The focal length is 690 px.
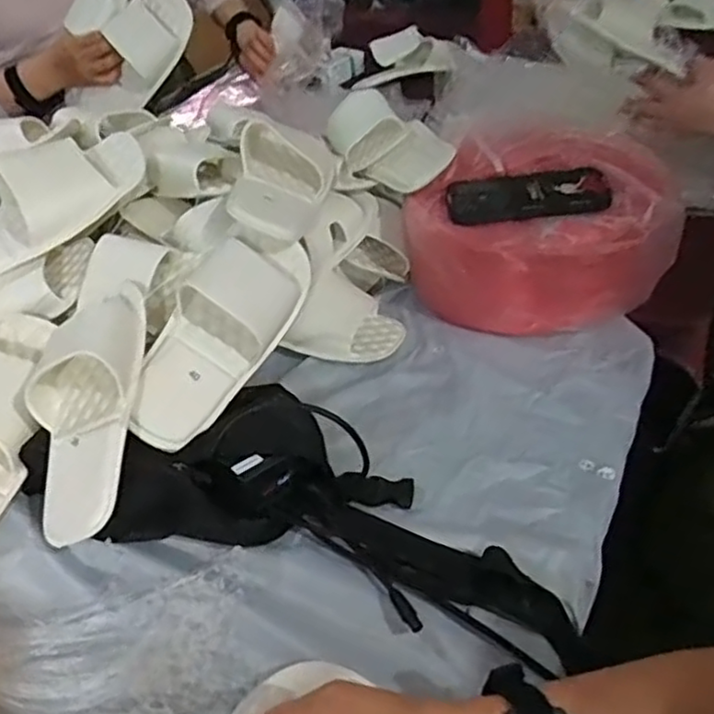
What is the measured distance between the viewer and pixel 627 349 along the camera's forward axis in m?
0.739

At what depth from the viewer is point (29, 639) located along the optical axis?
0.503 meters

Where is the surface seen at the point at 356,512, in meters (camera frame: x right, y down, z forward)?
(0.000, 0.128, 0.566)

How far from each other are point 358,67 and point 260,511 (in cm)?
119.2

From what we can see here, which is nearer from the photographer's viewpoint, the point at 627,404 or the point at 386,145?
the point at 627,404

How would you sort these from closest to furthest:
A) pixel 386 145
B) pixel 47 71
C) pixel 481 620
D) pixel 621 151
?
pixel 481 620, pixel 621 151, pixel 386 145, pixel 47 71

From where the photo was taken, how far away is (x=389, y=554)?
0.538 metres

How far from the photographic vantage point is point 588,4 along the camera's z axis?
93.9cm

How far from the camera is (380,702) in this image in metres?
0.369

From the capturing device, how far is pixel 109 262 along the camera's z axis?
685 millimetres

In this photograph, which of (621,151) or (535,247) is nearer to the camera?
(535,247)

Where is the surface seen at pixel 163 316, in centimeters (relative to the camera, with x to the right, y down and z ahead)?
(-18.7, -3.9, 66.6)

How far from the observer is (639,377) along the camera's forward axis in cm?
69.2

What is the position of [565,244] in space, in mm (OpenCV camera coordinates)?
(201, -108, 665)

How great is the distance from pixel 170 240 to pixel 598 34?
65.6 cm

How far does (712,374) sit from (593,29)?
51.8cm

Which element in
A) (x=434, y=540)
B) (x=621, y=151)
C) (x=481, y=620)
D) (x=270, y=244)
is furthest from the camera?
(x=621, y=151)

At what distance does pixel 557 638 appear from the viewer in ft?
1.596

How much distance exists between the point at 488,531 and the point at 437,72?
3.204ft

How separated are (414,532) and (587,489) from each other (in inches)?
6.01

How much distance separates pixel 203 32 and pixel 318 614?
1329 mm

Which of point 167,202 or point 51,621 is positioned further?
point 167,202

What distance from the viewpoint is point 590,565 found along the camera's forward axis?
0.528 metres
